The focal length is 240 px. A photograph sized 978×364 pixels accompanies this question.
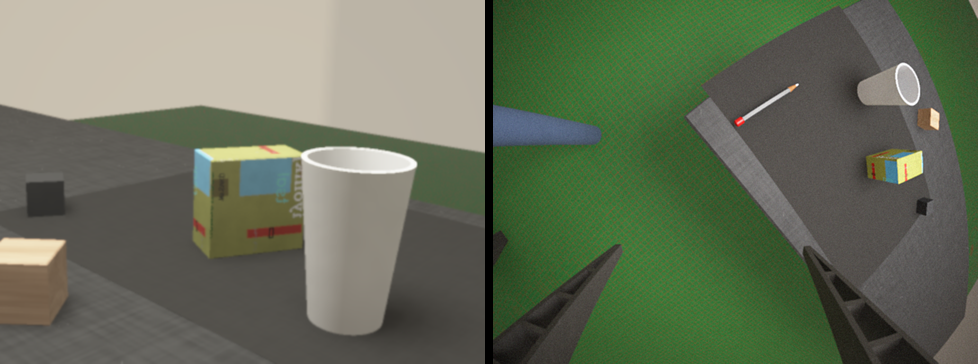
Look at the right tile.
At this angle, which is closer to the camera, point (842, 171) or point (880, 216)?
point (842, 171)

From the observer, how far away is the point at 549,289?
3.290ft

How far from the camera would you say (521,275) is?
94.6 cm

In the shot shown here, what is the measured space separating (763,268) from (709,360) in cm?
81.9

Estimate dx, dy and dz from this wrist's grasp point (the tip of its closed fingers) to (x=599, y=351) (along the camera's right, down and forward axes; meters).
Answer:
(-0.898, 1.104, 1.007)

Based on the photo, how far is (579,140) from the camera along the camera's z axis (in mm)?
753

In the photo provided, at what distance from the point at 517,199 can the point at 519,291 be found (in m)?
0.635

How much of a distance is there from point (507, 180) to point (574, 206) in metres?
0.487

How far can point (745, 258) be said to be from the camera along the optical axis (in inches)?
48.64

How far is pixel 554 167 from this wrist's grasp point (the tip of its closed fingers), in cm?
122.0

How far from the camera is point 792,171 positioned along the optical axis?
378 mm

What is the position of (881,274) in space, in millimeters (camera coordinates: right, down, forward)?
(359, 227, 477)

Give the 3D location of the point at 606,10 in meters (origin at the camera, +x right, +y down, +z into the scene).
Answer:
(-0.669, -0.889, 0.871)

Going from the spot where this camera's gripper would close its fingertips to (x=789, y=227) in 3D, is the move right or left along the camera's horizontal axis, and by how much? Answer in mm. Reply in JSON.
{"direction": "right", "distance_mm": 106}

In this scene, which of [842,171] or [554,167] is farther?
[554,167]

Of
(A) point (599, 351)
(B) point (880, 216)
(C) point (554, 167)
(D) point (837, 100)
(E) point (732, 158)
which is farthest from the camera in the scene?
(A) point (599, 351)

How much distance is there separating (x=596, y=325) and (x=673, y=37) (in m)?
1.688

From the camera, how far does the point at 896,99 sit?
30.1 cm

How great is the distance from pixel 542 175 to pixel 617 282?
69.0 centimetres

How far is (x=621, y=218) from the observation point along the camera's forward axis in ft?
3.474

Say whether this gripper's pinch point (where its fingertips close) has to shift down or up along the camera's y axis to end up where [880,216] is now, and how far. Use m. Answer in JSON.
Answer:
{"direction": "down", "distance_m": 0.040}

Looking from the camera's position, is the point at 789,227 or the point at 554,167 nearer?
the point at 789,227

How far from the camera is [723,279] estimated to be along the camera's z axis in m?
1.227

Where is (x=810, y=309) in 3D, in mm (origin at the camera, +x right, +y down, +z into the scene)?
(519, 879, 1413)

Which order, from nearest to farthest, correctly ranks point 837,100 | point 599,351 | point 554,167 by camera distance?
point 837,100
point 554,167
point 599,351

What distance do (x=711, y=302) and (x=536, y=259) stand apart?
1063mm

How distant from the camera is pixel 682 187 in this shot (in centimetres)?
110.6
